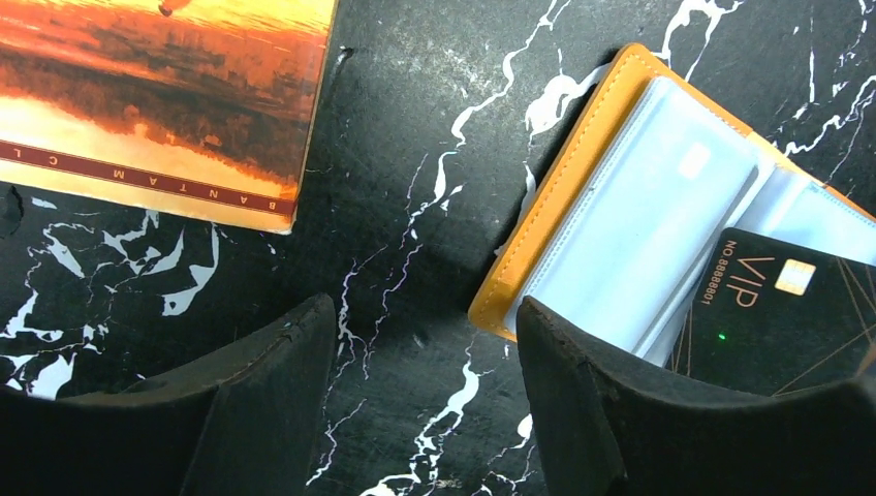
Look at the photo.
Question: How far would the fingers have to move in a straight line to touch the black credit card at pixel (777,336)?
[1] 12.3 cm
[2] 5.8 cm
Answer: [1]

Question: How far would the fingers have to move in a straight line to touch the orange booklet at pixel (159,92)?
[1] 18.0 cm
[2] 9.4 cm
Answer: [2]

